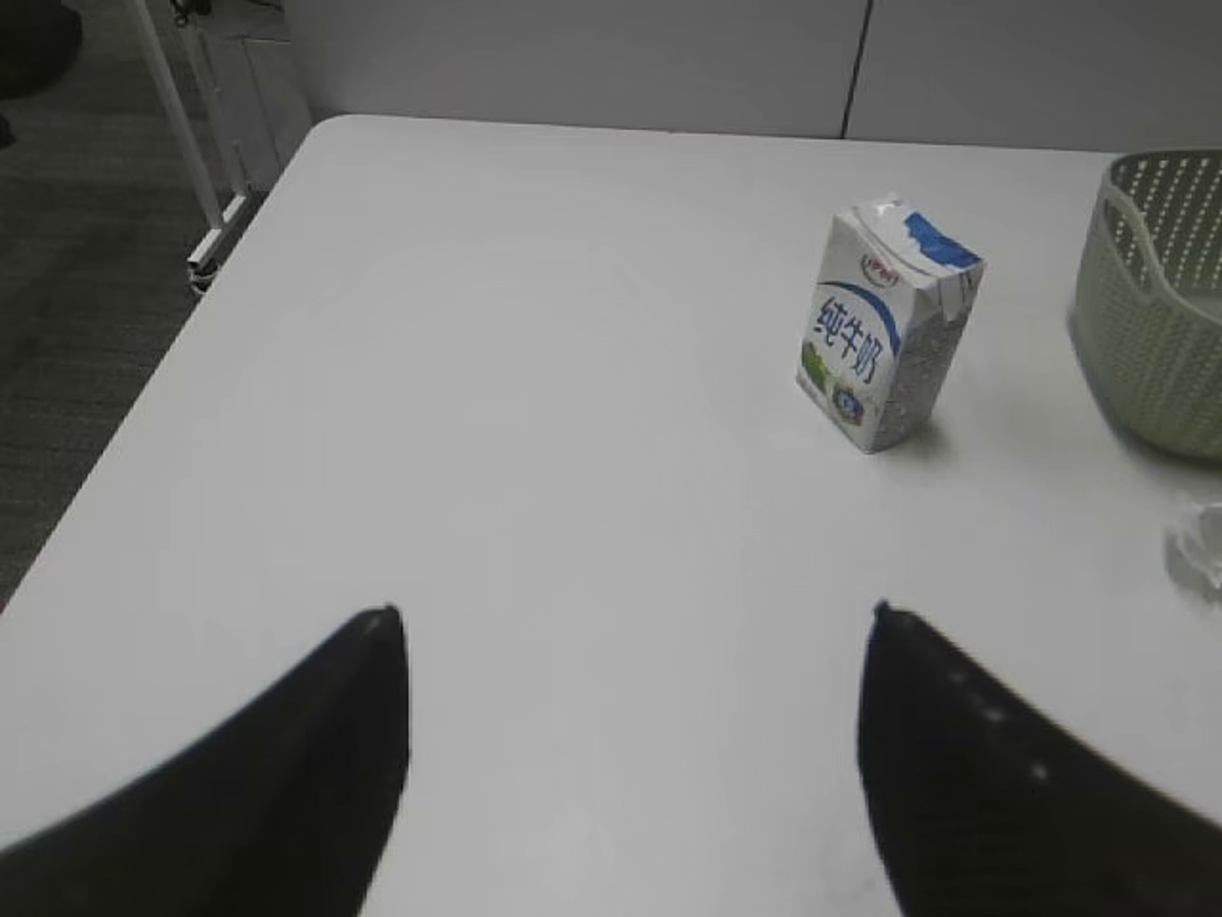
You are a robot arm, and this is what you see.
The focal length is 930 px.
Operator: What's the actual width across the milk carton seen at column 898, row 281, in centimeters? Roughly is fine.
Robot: 7 cm wide.
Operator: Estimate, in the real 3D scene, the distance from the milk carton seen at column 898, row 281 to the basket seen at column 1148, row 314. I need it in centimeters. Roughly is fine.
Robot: 12 cm or so.
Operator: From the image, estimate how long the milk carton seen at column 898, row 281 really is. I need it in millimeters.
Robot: I'd say 114 mm.
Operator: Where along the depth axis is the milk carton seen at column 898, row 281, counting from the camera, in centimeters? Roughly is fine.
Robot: Roughly 42 cm.
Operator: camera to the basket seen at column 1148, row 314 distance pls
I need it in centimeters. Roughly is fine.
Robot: Roughly 44 cm from the viewpoint.
